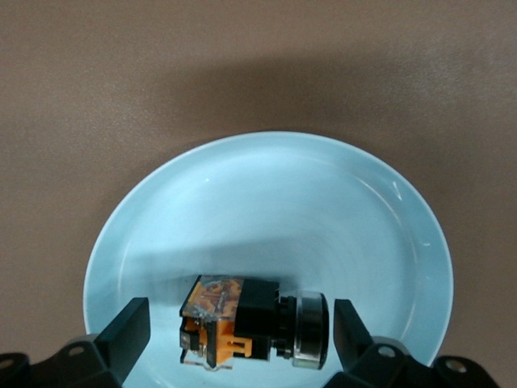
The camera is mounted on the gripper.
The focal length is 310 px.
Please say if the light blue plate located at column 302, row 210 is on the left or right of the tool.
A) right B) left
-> A)
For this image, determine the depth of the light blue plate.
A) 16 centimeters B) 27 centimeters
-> A)
